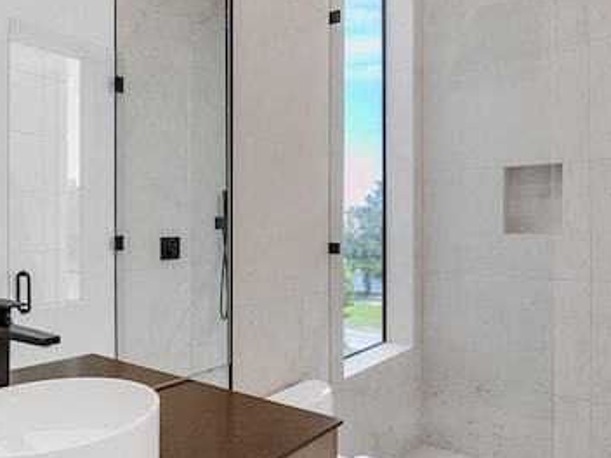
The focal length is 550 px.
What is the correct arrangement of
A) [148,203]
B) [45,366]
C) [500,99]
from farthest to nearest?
[500,99], [148,203], [45,366]

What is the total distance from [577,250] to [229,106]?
157 centimetres

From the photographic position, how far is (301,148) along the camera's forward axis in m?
1.88

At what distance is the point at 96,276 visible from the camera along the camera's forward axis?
1.13 meters

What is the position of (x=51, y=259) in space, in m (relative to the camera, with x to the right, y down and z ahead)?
(-0.48, 0.06, 1.04)

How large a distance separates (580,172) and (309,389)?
143cm

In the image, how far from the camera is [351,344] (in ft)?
6.47

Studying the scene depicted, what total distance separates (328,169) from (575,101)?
1.12 metres

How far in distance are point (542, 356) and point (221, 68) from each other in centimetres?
135

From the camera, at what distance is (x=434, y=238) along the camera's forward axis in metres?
1.83

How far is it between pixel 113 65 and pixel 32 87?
0.72ft

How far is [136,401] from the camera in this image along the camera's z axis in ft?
2.92

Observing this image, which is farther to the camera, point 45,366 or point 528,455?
point 528,455

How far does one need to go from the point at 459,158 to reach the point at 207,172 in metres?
0.82

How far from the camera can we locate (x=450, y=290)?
182 cm

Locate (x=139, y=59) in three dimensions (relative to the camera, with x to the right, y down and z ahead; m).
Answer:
(-0.37, -0.38, 1.24)

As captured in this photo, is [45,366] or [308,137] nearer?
[45,366]

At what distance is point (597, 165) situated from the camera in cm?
226

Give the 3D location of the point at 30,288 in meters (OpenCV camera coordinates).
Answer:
(-0.50, 0.11, 1.00)

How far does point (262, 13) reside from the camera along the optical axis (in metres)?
1.73

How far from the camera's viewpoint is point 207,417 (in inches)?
42.7

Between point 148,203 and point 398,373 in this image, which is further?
point 398,373

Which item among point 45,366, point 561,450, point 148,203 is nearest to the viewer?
point 45,366
